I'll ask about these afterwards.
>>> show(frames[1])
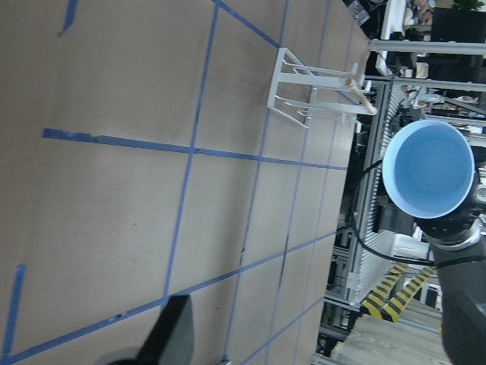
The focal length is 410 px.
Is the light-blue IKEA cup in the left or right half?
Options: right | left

right

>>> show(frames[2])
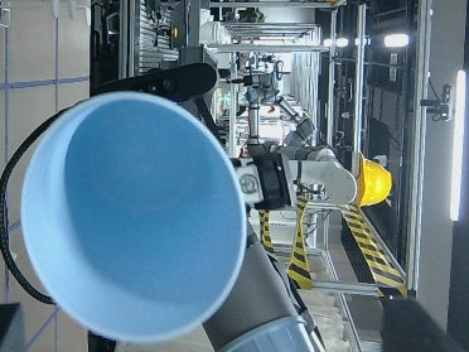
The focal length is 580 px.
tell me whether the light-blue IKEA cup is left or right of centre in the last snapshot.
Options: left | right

left

